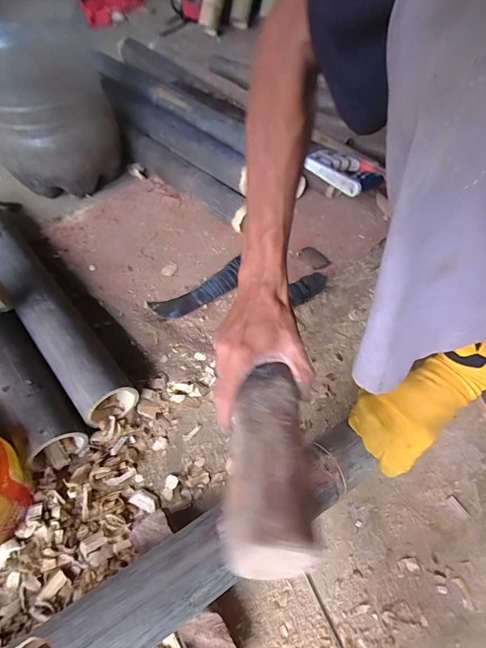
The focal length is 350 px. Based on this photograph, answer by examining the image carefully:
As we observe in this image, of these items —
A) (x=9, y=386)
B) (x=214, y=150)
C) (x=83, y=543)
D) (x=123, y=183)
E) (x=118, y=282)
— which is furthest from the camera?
(x=123, y=183)

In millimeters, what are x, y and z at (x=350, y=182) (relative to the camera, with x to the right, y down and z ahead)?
(189, -244, 642)

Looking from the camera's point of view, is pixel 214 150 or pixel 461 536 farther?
pixel 214 150

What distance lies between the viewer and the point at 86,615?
0.27 metres

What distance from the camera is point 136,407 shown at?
473mm

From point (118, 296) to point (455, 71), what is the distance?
54.4cm

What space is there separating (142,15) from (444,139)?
170.7 centimetres

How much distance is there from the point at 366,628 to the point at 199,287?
501mm

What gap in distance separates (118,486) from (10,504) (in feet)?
0.37

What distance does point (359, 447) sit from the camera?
0.38 m

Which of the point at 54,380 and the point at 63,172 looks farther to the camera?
the point at 63,172

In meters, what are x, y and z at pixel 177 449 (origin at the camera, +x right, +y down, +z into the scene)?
(-0.087, 0.170, 0.451)

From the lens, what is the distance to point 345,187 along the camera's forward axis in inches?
25.45

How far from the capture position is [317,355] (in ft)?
1.77

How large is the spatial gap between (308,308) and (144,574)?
0.43m

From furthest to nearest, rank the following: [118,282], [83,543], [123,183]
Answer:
1. [123,183]
2. [118,282]
3. [83,543]

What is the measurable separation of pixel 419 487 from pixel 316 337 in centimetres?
25.2

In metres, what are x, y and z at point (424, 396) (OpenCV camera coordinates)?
(0.201, 0.082, 0.381)

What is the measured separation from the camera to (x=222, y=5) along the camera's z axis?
114.2cm

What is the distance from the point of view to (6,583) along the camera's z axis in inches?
13.81

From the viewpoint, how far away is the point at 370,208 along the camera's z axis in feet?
2.42

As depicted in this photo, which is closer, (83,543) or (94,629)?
(94,629)

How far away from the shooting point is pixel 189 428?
46.7 cm
